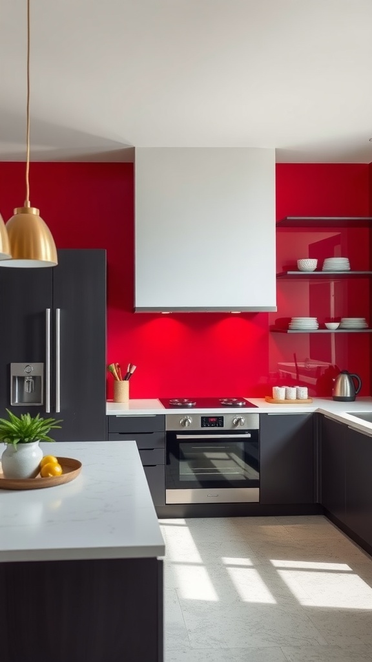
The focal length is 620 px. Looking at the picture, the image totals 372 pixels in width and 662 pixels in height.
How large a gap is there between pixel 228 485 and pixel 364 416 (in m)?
1.12

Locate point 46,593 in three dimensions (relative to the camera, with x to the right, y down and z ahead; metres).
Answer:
(-0.40, 0.76, 1.80)

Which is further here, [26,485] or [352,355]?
[352,355]

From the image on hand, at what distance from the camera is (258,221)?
480 centimetres

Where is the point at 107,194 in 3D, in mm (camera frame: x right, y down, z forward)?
(-648, -1128, 5156)

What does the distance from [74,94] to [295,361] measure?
277cm

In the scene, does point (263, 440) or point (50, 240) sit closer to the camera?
point (50, 240)

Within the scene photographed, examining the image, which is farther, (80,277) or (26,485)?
(80,277)

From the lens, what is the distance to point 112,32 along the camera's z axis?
2943 mm

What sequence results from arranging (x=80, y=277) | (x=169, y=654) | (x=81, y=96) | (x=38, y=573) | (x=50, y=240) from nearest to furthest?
(x=38, y=573), (x=50, y=240), (x=169, y=654), (x=81, y=96), (x=80, y=277)

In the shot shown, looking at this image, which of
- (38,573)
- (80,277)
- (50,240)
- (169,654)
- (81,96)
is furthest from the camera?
(80,277)

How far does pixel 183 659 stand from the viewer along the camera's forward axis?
2656 millimetres

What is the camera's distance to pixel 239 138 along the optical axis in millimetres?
4605

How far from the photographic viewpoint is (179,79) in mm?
3508

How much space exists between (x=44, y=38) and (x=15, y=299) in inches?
77.7

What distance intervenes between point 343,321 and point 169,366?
1467mm

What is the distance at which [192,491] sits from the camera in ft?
15.1

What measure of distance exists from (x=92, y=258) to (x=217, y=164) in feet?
3.98

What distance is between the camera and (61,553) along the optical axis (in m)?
1.65

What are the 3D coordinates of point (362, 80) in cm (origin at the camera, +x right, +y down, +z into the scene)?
(100, -142, 355)

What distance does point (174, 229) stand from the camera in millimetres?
4742

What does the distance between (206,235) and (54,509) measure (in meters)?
3.08

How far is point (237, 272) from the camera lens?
478 centimetres
